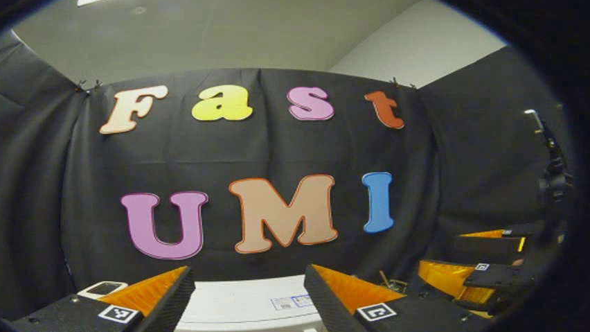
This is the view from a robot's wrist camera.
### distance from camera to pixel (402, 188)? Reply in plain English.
Pixel (402, 188) sits 805 mm from the camera.

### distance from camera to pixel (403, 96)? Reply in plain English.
Pixel (403, 96) sits 976 mm from the camera.

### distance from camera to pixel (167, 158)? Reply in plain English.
Pixel (167, 158) sits 612 mm from the camera.

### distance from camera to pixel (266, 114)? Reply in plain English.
Pixel (266, 114) sits 762 mm from the camera.

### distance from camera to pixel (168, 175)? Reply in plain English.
Pixel (168, 175) sits 603 mm from the camera.

